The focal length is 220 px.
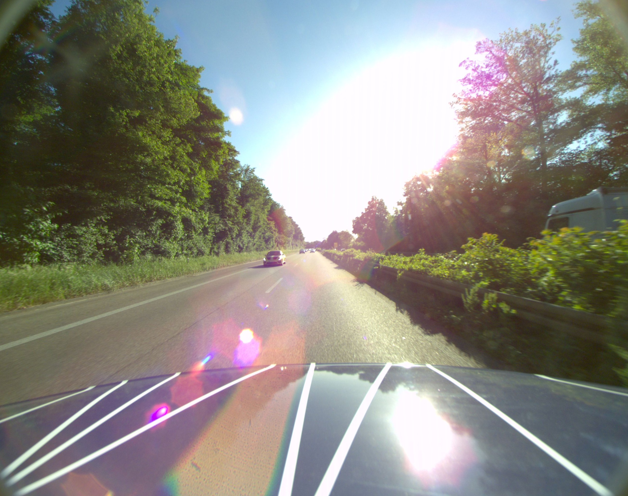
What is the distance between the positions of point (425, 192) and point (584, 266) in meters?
39.3

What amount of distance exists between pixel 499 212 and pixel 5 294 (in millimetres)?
31749

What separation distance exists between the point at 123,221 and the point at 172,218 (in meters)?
3.42

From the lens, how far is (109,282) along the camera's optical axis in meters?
9.51

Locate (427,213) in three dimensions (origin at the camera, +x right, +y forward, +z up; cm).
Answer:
(1751, 3465, 522)

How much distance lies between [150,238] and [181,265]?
3.66m

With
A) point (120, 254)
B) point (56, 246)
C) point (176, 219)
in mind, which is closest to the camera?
point (56, 246)

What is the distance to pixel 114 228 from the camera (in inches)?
556

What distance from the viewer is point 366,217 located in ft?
233

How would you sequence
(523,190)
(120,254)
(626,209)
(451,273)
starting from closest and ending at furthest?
(451,273) < (626,209) < (120,254) < (523,190)

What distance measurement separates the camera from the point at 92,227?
12.2m

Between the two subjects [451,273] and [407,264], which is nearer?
[451,273]

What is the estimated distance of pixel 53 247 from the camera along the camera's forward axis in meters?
10.3

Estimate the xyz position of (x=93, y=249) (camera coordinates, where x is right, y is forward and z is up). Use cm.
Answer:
(-1197, 1217, -7)

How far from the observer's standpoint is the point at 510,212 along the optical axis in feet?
69.4

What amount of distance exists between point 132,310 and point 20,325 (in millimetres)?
2210

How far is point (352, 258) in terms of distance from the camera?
18.2 meters

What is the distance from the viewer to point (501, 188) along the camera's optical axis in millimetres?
22922

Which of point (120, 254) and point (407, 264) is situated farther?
point (120, 254)

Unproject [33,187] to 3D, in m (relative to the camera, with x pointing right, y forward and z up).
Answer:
(-11.96, 9.61, 2.57)

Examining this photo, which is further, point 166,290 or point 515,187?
point 515,187

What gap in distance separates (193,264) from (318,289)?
12.2 metres

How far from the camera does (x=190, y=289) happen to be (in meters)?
10.3
